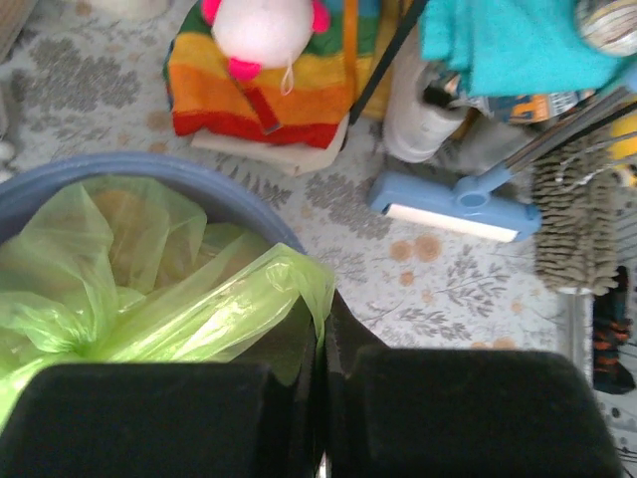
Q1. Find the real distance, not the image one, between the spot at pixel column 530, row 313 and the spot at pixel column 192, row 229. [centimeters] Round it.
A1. 51 centimeters.

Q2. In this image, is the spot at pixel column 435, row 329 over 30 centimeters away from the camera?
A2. Yep.

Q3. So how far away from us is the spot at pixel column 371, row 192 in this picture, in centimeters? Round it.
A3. 52 centimeters.

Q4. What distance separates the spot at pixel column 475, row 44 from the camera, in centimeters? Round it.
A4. 31 centimeters.

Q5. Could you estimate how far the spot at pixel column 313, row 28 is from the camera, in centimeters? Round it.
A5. 47 centimeters.

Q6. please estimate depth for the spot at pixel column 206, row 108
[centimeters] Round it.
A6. 46 centimeters.

